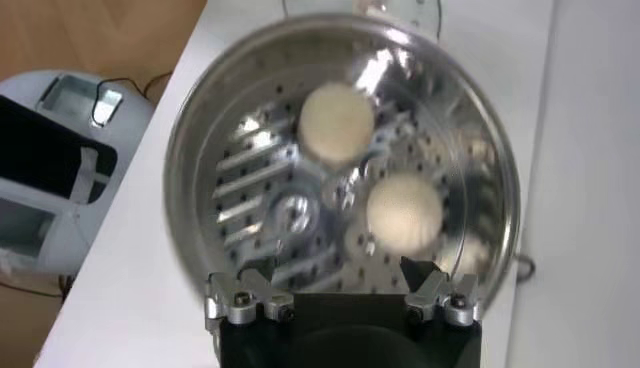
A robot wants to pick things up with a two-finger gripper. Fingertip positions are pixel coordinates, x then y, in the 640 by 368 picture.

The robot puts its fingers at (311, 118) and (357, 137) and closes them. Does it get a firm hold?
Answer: No

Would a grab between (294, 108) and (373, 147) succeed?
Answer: Yes

